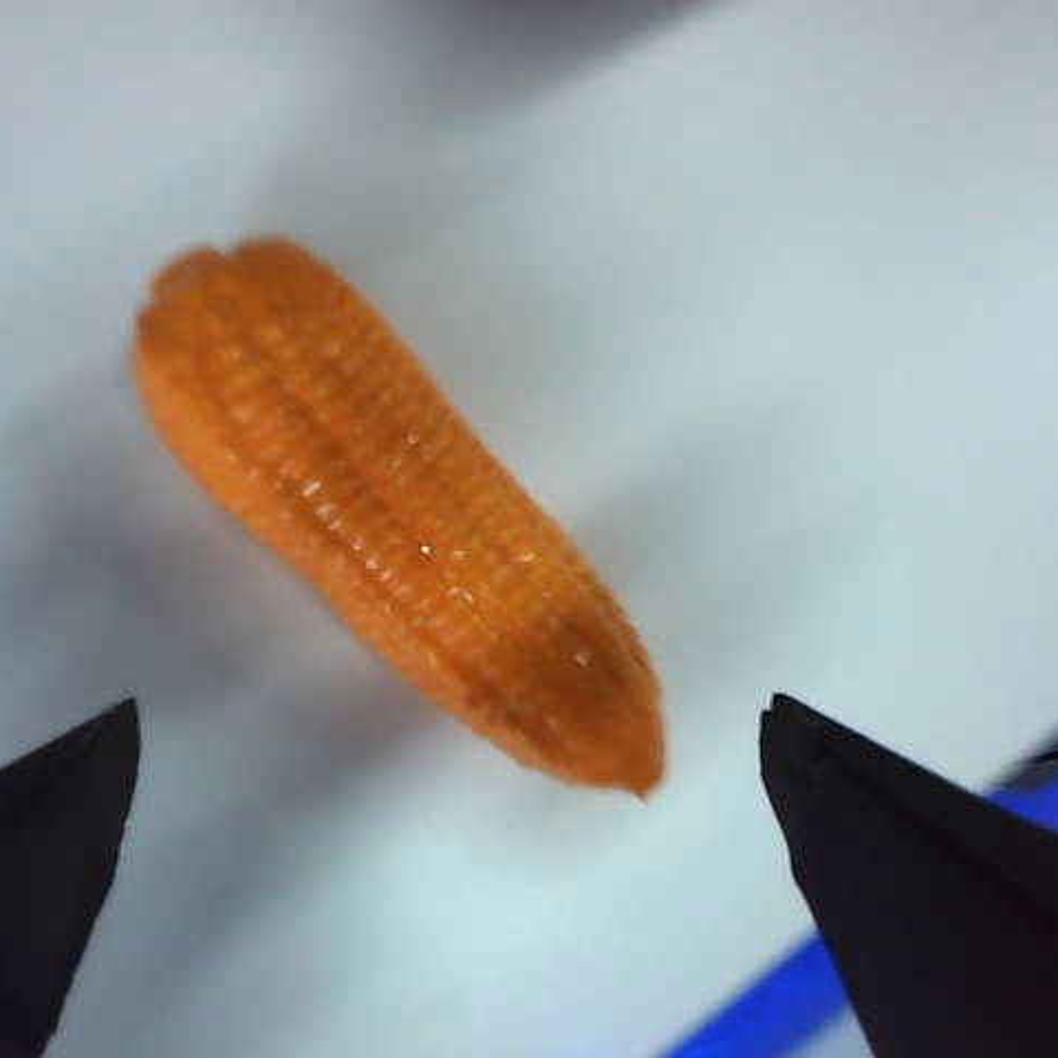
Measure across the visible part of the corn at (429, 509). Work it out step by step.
Physical span ≈ 4.3 cm
Edge pixels: (327, 603), (490, 455)
Apparent span = √((490 − 327)² + (603 − 455)²) = 220 px
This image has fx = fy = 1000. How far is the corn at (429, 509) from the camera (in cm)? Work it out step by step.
Distance = focal length × physical span / apparent span = 1000 × 4.3 / 220 = 19.5 cm
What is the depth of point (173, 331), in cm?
18.7
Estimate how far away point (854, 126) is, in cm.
24.7
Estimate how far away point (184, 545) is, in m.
0.23
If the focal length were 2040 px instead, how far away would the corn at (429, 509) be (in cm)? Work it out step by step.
Distance = focal length × physical span / apparent span = 2040 × 4.3 / 220 = 39.9 cm
